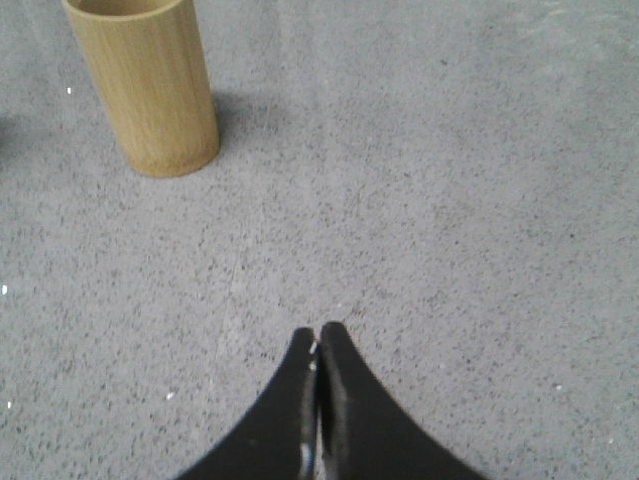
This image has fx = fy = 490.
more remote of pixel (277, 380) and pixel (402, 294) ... pixel (402, 294)
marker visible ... no
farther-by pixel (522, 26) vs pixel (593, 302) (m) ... 0.23
